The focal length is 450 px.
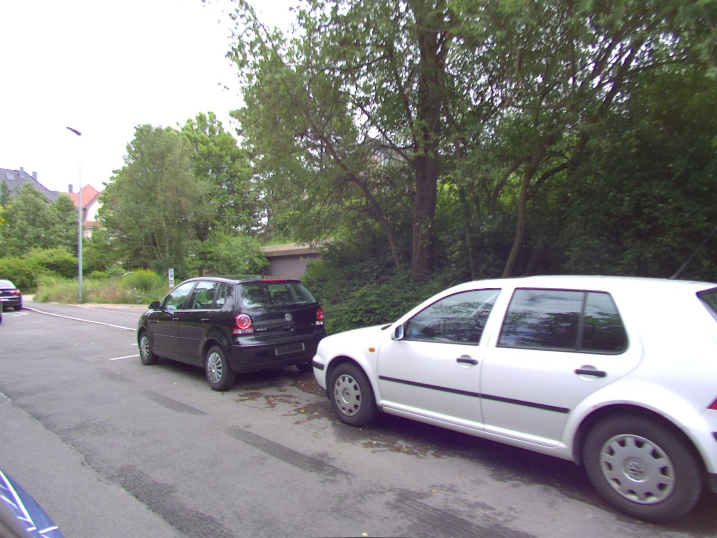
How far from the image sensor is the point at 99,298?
69.3 feet

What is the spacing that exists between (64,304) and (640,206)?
2371 centimetres

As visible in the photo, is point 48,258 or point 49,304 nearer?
point 49,304

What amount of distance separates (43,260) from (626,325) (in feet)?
145

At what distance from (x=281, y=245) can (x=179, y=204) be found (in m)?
6.03

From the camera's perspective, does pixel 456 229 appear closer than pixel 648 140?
No

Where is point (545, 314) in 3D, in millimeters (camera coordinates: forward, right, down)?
(3510, 1481, 352)

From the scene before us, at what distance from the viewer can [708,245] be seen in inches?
212

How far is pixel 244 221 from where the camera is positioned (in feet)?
105

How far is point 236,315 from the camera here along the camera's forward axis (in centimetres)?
555

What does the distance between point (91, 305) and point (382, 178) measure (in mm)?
16275

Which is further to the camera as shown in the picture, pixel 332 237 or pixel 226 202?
pixel 226 202

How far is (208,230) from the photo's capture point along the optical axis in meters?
29.0

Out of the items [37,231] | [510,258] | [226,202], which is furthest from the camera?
[37,231]

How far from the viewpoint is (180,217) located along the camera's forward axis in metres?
26.8

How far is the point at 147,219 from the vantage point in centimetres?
2361

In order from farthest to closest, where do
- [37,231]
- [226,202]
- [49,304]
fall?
[37,231]
[226,202]
[49,304]

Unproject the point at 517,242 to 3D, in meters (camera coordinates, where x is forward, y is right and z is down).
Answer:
(7.81, 2.80, -0.46)

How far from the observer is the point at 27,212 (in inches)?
1918

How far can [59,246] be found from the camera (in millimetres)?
41508

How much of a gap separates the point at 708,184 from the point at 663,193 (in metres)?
0.52

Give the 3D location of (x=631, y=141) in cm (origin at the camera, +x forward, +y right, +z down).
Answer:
(570, 352, -161)

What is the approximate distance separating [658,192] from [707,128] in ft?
3.01
